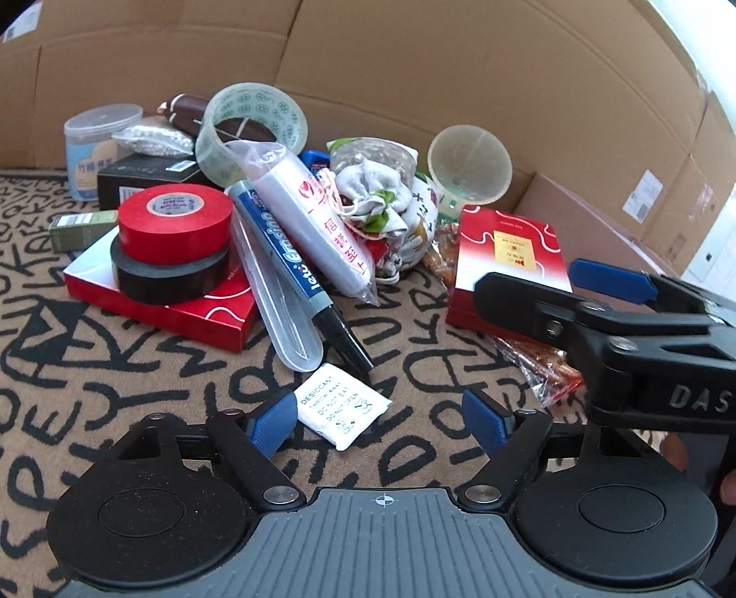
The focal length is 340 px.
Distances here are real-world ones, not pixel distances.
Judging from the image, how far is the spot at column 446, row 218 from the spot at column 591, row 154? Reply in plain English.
Measured in 3D, the distance from the spot at column 446, row 218 to the spot at column 591, row 154 is 29 centimeters.
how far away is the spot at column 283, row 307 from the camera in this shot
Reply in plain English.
The spot at column 283, row 307 has a depth from the camera of 19 centimeters.
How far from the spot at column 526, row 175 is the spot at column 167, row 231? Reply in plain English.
Straight-line distance, the spot at column 167, row 231 to the spot at column 526, row 175: 43 centimeters.
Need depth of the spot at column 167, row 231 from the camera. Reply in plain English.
As far as I can tell, the spot at column 167, row 231 is 15 centimeters from the camera.
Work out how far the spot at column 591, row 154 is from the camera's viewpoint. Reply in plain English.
The camera is separated from the spot at column 591, row 154 by 40 centimeters.
